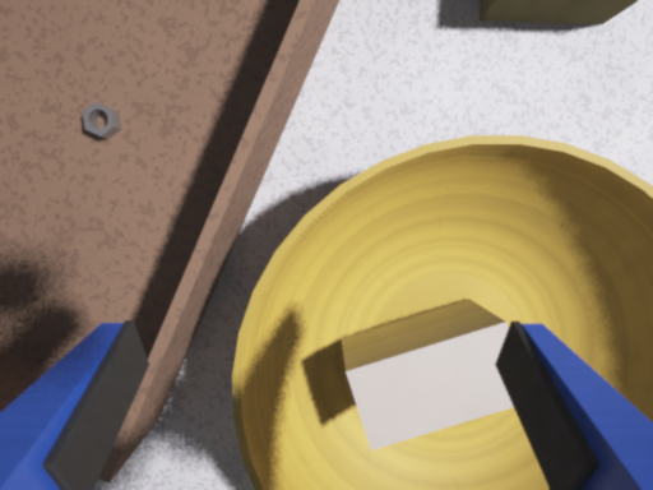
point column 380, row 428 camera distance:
15.1 cm
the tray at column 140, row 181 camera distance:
18.2 cm
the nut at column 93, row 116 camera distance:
17.5 cm
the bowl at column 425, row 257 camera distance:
18.4 cm
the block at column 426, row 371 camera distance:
14.9 cm
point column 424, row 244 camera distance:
18.2 cm
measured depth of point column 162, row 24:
17.5 cm
